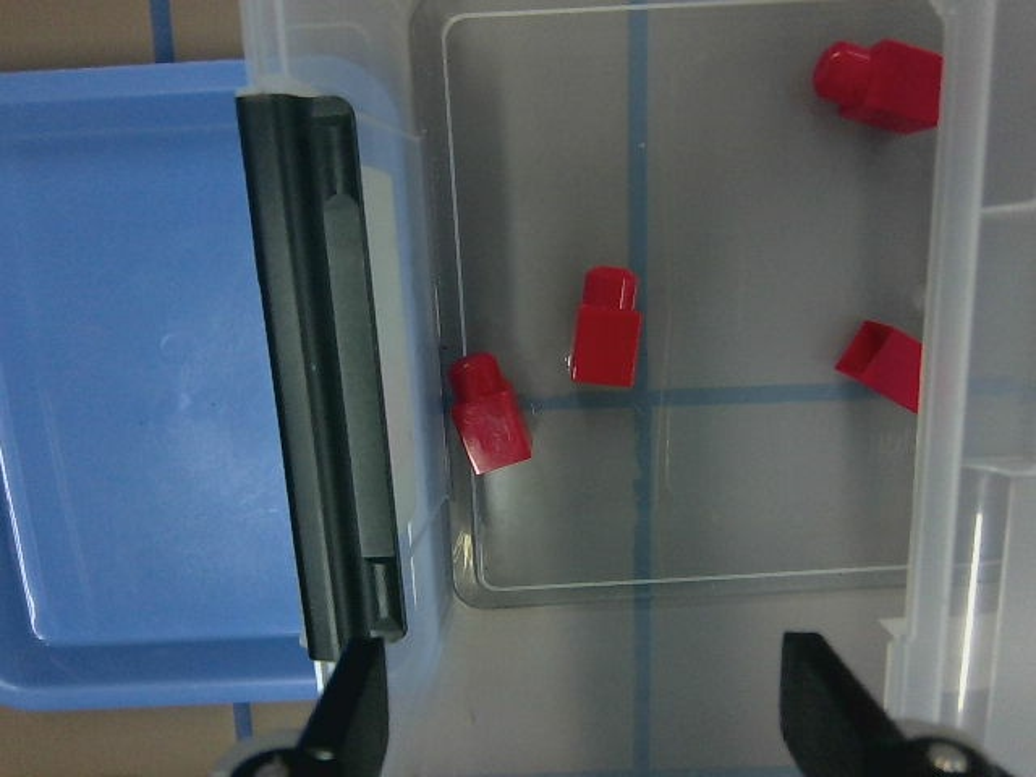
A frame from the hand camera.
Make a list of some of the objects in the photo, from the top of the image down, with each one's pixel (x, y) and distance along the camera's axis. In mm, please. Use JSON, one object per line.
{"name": "red toy block", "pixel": [894, 86], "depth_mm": 342}
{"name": "red toy block", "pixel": [607, 331], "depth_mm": 359}
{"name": "red toy block", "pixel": [879, 356], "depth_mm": 369}
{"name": "clear plastic bin", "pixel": [692, 365], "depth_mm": 402}
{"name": "red toy block", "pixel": [488, 418], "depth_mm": 370}
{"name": "blue plastic tray", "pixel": [146, 552], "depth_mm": 423}

